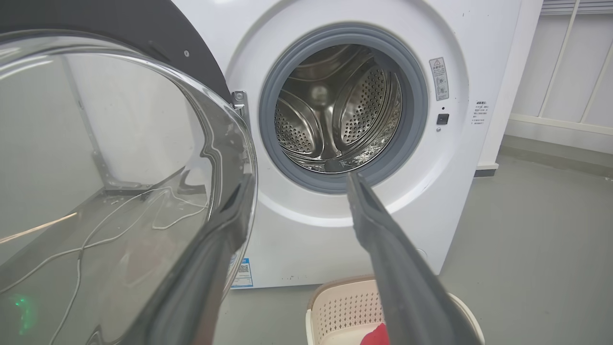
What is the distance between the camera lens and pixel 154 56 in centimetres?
25.4

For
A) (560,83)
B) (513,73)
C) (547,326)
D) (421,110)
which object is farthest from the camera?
(560,83)

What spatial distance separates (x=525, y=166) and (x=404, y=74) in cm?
139.5

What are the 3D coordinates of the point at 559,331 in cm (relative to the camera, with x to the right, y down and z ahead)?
(63.8, 41.5, 54.6)

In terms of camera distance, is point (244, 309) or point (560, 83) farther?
point (560, 83)

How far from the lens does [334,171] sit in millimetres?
572

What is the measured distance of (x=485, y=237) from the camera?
0.85m

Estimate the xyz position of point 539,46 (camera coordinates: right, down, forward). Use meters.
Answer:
(1.396, -0.718, 1.335)

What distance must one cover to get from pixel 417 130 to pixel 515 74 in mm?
978

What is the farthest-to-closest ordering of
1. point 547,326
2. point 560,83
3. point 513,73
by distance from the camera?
1. point 560,83
2. point 513,73
3. point 547,326

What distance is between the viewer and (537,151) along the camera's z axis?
4.895 feet

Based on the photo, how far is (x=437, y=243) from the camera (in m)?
0.63

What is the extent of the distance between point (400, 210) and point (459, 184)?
0.15 m

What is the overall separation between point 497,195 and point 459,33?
0.99 metres

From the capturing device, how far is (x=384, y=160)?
541 millimetres

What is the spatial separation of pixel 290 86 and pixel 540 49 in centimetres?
161.1

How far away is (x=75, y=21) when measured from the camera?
18.3 centimetres

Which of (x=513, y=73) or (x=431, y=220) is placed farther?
(x=513, y=73)

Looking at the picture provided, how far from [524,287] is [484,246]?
169mm

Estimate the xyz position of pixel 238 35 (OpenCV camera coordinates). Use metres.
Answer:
(-0.112, -0.219, 0.393)

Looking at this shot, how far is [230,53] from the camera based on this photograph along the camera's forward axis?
1.323 ft

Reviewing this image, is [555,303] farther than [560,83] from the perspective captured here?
No

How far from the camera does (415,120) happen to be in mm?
492
